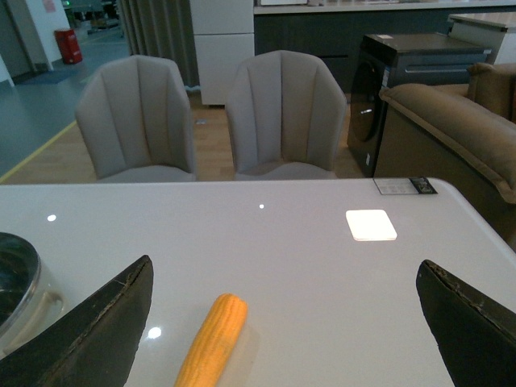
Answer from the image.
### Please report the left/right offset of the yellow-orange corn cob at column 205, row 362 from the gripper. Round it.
7 centimeters left

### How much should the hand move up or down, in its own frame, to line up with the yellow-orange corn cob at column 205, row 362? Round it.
28 centimeters down

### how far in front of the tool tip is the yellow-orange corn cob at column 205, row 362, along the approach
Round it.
Around 15 centimeters

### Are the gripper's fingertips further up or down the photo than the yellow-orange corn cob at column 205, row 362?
Up

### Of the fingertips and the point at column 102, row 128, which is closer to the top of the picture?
The point at column 102, row 128

